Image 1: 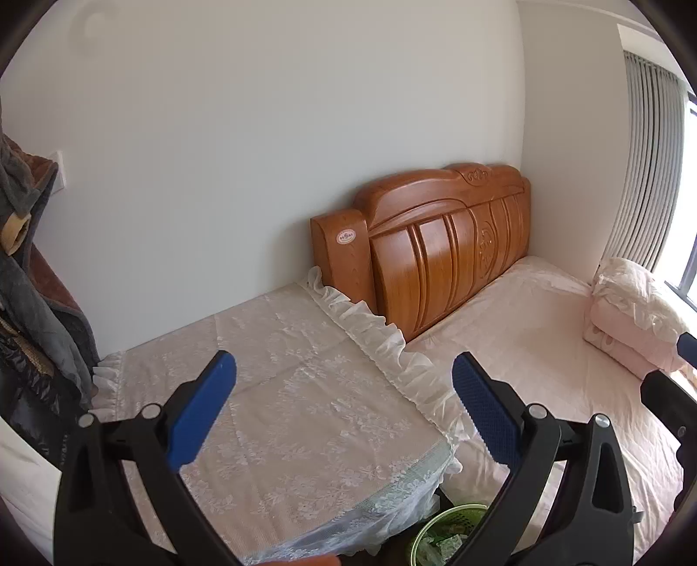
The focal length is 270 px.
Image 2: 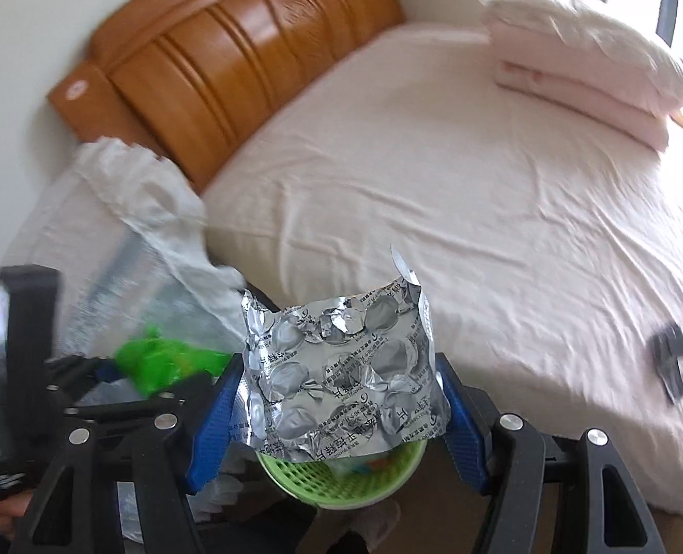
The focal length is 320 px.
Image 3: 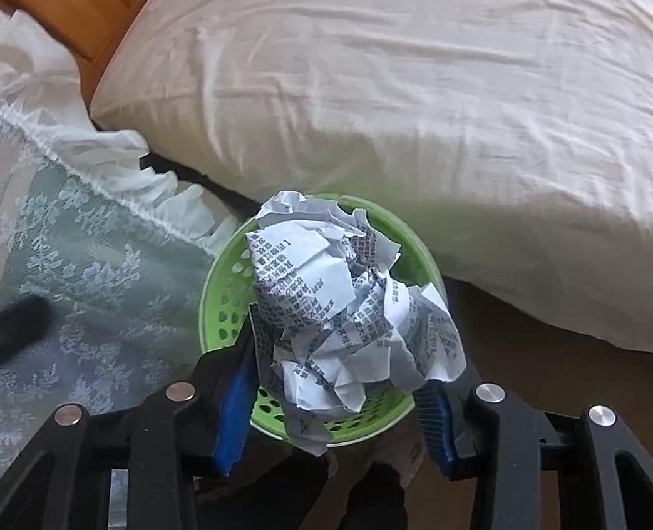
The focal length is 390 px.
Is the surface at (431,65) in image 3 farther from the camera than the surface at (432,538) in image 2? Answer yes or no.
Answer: No.
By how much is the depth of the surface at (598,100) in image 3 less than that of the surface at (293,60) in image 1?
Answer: 13.2cm.
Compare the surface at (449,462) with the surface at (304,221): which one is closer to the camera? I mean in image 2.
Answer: The surface at (304,221).
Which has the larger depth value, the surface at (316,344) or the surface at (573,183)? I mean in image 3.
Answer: The surface at (573,183).
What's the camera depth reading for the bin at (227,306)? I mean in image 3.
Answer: Approx. 46.3cm.
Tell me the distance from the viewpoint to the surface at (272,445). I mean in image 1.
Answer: Approx. 37.9cm.
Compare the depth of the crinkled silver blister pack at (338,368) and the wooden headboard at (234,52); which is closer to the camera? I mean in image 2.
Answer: The crinkled silver blister pack.
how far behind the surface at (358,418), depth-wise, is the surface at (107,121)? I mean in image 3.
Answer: Approx. 20.8cm.
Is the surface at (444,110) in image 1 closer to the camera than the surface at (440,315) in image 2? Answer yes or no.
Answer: No.
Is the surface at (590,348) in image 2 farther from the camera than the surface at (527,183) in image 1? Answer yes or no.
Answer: No.
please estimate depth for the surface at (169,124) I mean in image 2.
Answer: Approx. 64.4cm.
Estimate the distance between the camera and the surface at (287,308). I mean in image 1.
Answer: Approx. 69.5cm.
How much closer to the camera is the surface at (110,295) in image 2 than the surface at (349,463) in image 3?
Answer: 56.3cm.
